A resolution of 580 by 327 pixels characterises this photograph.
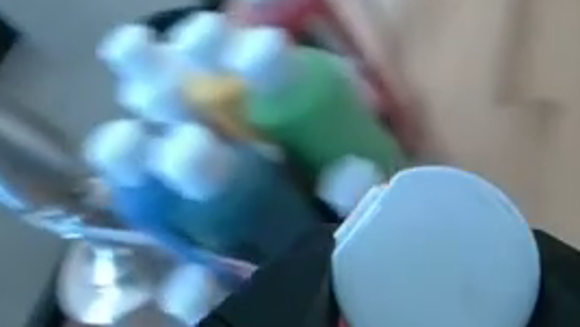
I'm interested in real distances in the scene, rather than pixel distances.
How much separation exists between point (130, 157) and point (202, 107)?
0.197ft

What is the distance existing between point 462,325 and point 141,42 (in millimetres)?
338

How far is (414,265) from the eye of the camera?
0.090m

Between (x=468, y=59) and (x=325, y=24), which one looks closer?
(x=325, y=24)

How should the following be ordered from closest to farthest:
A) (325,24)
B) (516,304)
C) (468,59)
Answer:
(516,304) → (325,24) → (468,59)

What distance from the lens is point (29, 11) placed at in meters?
3.693

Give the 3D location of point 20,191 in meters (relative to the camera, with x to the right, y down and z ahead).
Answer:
(-0.160, 0.016, 0.440)

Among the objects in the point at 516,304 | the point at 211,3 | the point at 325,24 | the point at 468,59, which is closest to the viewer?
the point at 516,304

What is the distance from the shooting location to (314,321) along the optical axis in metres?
0.077

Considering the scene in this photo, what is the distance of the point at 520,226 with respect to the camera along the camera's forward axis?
89 millimetres

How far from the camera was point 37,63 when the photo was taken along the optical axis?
127.26 inches

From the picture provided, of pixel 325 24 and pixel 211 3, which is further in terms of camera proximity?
pixel 211 3

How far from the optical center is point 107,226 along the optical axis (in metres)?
0.476

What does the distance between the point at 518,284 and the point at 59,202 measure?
1.340ft

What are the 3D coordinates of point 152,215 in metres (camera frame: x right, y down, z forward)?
(-0.065, 0.025, 0.347)

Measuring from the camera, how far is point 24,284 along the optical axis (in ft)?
7.530

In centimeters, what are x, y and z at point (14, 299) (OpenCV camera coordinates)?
(-84.3, 41.8, 226.9)

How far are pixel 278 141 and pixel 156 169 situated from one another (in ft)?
0.195

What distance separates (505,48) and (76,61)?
2795mm

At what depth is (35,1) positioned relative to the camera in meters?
3.724

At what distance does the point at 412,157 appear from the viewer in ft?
1.468

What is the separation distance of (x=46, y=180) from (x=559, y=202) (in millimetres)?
306
